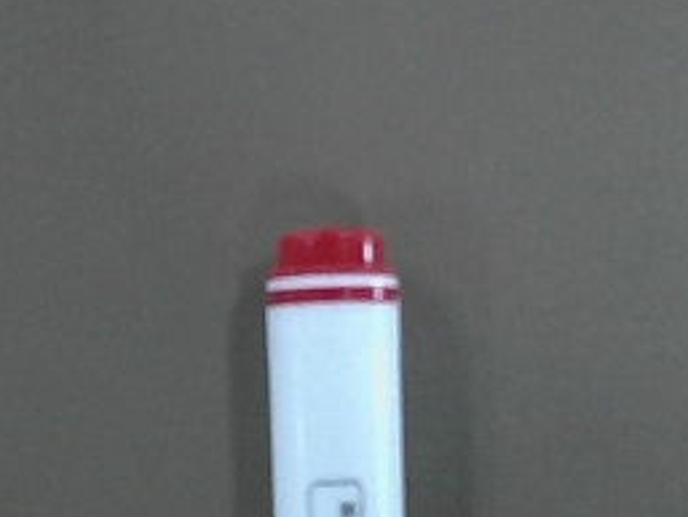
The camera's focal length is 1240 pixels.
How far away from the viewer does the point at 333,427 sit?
14.8cm

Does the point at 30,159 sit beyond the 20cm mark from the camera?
no

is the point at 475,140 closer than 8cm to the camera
no

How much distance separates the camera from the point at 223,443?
15.8cm

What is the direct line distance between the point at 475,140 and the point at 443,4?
1.8cm

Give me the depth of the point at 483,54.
16.3cm

